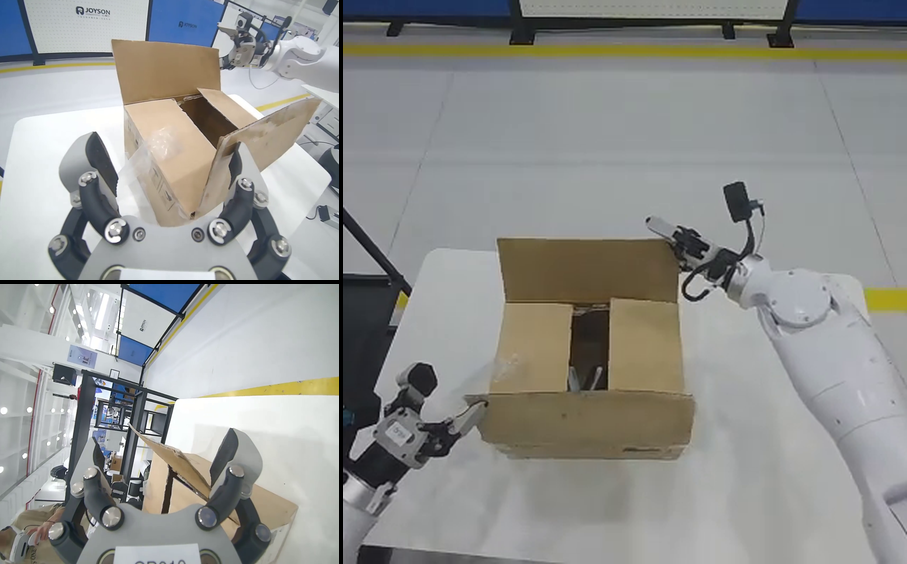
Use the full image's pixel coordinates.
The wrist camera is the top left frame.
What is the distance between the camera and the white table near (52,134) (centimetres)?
38.2 centimetres

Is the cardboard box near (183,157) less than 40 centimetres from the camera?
Yes

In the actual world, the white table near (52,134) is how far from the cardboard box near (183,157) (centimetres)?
39.3 centimetres

